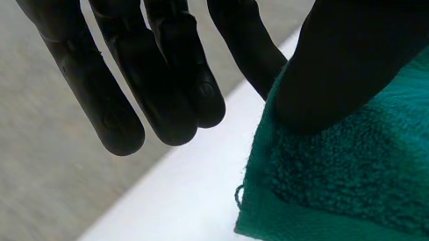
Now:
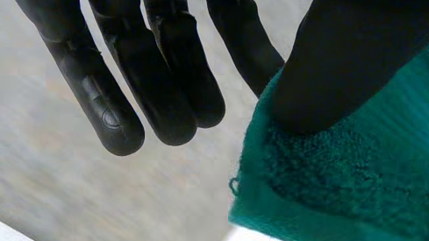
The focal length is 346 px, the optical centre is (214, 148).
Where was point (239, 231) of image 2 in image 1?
[124, 199]
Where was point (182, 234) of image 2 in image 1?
[55, 192]
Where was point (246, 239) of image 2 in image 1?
[128, 207]
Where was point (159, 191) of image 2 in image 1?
[33, 136]
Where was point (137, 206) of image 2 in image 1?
[1, 149]
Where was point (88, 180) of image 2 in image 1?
out of view
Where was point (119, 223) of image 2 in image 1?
out of view
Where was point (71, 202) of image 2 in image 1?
out of view
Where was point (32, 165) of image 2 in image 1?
out of view
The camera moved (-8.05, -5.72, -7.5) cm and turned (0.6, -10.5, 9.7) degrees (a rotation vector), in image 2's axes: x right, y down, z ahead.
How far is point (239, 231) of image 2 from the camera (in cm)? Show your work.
Same point in image 1: (124, 199)
Lens distortion: small
Corrected for the turn = (124, 199) rotated by (-0.6, 10.5, -9.7) degrees = (199, 210)
Parallax in x = 199 - 239 = -40 px
Pixels from centre = 199 - 214 = -15 px
Depth = (focal length * move right - pixels from centre * move ahead) / parallax = (346 * (-8.05) - (-15) * (-7.5)) / (-40) = (-2785.3 - 112.5) / (-40) = -2897.8 / (-40) = 72.4 cm
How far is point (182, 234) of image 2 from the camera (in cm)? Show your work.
Same point in image 1: (55, 192)
Lens distortion: small
Corrected for the turn = (55, 192) rotated by (-0.6, 10.5, -9.7) degrees = (135, 212)
Parallax in x = 135 - 182 = -47 px
Pixels from centre = 135 - 214 = -79 px
Depth = (focal length * move right - pixels from centre * move ahead) / parallax = (346 * (-8.05) - (-79) * (-7.5)) / (-47) = (-2785.3 - 592.5) / (-47) = -3377.8 / (-47) = 71.9 cm
